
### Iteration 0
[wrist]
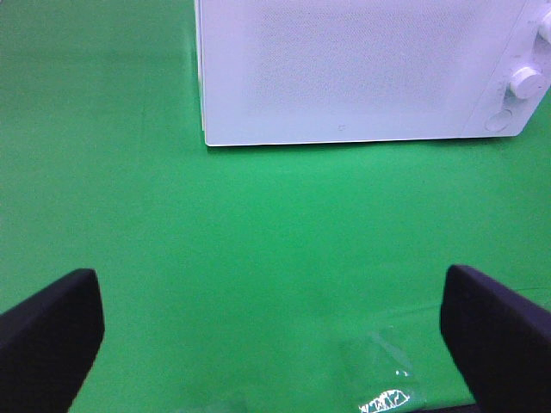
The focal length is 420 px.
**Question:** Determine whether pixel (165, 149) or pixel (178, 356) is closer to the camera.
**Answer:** pixel (178, 356)


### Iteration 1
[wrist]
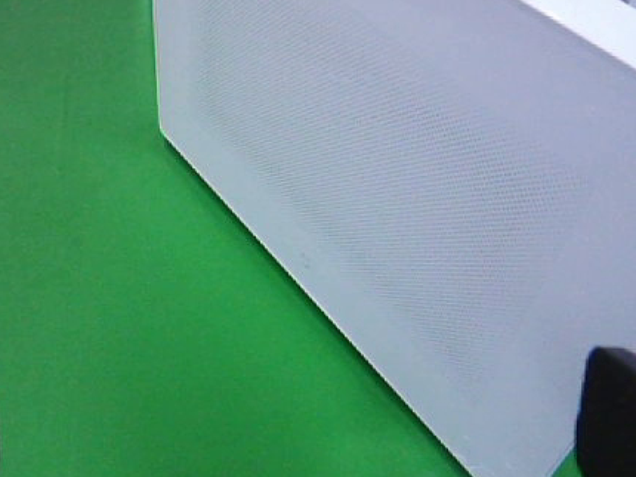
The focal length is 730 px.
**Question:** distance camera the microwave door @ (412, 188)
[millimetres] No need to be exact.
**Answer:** 303

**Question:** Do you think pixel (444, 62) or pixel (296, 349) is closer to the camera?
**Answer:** pixel (444, 62)

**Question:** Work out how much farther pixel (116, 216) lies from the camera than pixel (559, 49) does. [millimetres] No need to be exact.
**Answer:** 270


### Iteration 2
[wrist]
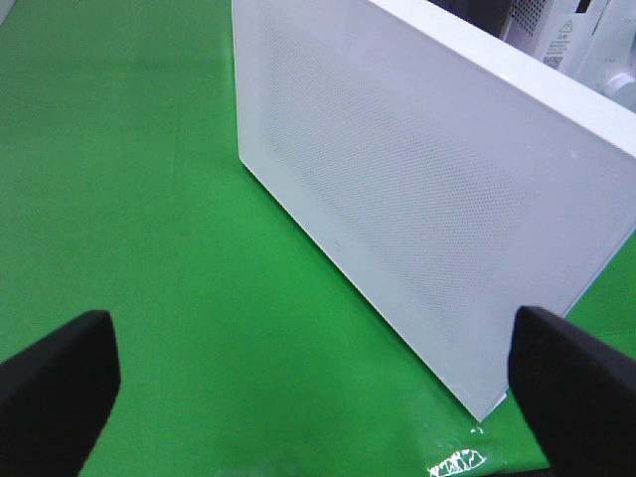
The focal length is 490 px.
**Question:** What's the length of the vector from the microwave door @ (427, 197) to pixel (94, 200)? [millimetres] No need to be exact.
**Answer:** 364

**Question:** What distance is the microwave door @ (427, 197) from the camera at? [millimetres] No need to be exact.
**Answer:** 287

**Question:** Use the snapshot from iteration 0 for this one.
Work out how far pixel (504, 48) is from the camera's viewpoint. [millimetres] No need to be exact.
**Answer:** 479

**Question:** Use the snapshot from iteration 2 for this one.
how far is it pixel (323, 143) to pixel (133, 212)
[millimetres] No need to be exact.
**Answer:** 239

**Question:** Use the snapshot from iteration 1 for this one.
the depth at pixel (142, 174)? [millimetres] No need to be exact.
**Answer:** 513

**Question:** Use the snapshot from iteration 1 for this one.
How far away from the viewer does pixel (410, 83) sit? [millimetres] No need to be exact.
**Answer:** 274

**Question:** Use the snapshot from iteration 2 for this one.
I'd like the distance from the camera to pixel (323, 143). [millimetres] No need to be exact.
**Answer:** 359

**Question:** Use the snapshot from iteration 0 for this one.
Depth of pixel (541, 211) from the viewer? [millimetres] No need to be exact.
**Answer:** 497

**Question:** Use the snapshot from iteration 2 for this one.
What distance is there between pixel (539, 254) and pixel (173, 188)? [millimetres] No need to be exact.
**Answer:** 386

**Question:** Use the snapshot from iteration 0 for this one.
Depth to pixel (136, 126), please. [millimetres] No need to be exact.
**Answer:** 564

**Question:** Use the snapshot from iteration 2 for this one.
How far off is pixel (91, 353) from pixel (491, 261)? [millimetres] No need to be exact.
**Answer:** 213

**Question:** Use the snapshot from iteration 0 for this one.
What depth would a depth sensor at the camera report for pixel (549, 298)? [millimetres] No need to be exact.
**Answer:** 417

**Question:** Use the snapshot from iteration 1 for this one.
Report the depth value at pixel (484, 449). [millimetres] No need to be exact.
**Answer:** 350

